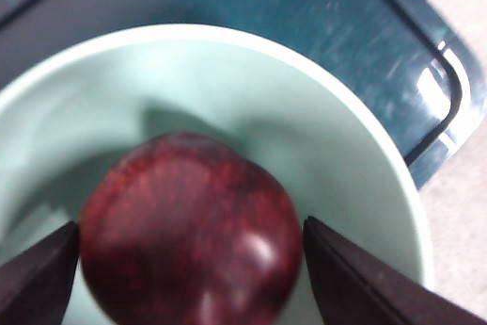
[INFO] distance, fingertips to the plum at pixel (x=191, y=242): 29 mm.
